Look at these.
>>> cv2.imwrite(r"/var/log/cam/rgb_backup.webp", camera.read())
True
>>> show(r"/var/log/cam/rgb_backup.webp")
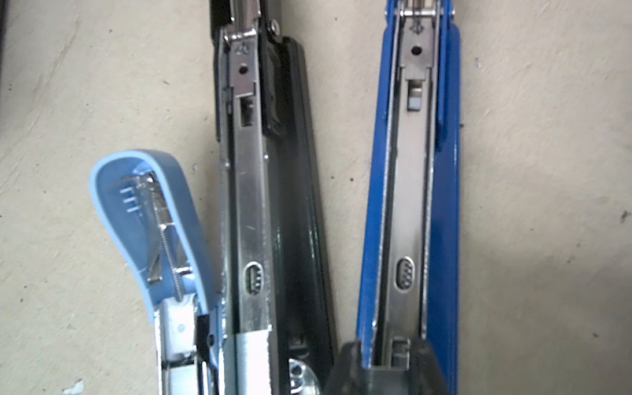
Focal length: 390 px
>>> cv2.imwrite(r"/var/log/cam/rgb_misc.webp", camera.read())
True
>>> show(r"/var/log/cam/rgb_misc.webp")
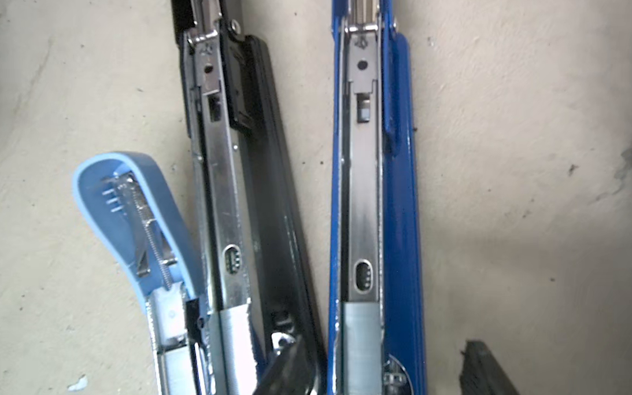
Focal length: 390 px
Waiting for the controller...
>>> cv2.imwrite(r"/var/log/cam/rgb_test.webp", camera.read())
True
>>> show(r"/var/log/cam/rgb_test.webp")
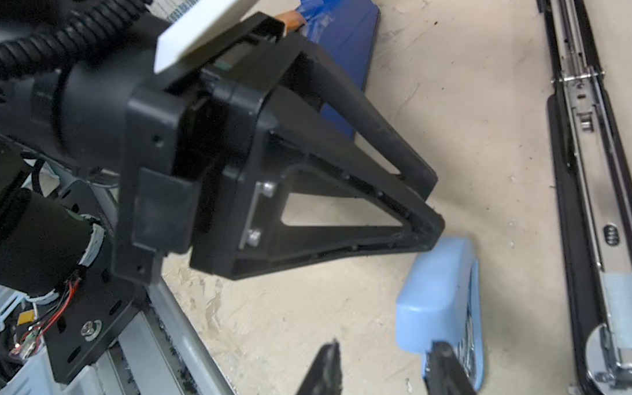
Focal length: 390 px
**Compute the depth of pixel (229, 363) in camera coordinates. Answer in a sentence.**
Pixel (229, 363) sits about 0.249m away.

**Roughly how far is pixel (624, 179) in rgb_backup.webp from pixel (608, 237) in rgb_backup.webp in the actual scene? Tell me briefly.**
Somewhere around 0.021m.

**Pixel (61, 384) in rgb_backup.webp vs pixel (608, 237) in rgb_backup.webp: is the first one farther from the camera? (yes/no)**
Yes.

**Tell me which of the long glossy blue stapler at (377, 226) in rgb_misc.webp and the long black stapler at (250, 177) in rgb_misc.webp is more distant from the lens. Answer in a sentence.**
It's the long black stapler.

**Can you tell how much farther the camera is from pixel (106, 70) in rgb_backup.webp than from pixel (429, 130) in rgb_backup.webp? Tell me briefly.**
By about 0.081m.

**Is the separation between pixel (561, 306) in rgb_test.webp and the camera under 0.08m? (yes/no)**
No.

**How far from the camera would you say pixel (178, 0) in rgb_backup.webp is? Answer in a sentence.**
I'd estimate 0.197m.

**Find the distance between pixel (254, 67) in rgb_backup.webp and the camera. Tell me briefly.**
Looks like 0.149m.

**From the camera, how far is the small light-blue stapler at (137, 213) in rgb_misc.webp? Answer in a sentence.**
I'd say 0.169m.

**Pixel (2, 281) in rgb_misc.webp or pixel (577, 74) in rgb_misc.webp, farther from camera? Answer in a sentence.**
I think pixel (2, 281) in rgb_misc.webp.

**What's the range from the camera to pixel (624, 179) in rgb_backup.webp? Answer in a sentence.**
I'd estimate 0.125m.

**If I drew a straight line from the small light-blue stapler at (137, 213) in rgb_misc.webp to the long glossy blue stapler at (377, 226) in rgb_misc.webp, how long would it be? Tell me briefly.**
Around 0.096m.

